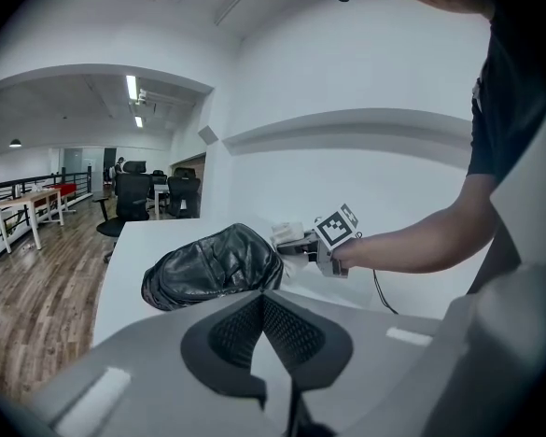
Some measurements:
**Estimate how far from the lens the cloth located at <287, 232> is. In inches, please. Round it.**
approximately 14 in

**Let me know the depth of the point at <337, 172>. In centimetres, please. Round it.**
approximately 79 cm

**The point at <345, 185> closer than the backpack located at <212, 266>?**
no

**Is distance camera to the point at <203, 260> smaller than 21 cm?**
no

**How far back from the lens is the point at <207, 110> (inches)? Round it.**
approximately 53 in

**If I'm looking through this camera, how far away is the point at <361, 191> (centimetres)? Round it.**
approximately 70 cm

